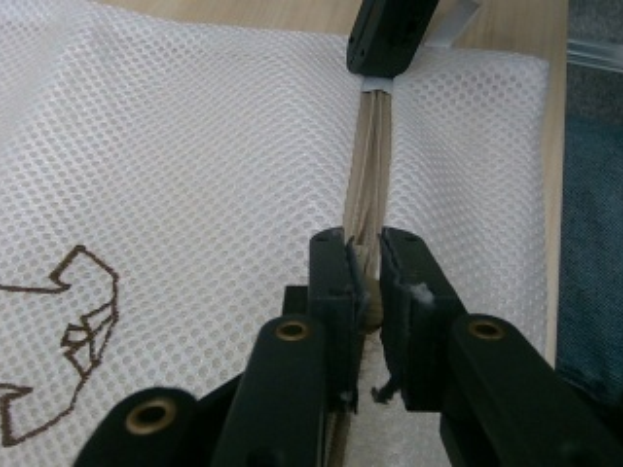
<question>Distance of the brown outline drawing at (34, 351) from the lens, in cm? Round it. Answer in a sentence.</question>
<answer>From where the picture was taken, the brown outline drawing at (34, 351) is about 14 cm away.</answer>
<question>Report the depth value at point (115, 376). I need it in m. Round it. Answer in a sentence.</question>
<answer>Looking through the camera, point (115, 376) is about 0.14 m away.</answer>
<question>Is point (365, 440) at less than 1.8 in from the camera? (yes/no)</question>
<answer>No.</answer>
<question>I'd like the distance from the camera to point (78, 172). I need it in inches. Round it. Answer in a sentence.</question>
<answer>In this image, the depth of point (78, 172) is roughly 7 in.</answer>
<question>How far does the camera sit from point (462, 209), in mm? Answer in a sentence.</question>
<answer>Measured from the camera, point (462, 209) is 154 mm away.</answer>
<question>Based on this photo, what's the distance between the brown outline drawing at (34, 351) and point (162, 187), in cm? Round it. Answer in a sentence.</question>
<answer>From the brown outline drawing at (34, 351) to point (162, 187) it is 7 cm.</answer>
